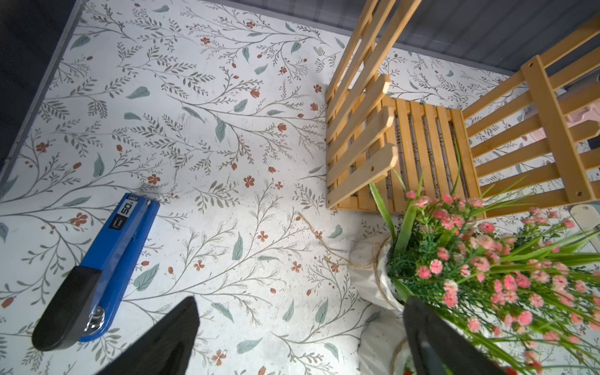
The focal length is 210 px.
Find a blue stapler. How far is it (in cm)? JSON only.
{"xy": [78, 317], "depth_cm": 19.2}
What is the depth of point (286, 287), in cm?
28.8
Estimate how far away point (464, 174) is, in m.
0.394
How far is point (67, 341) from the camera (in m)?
0.187
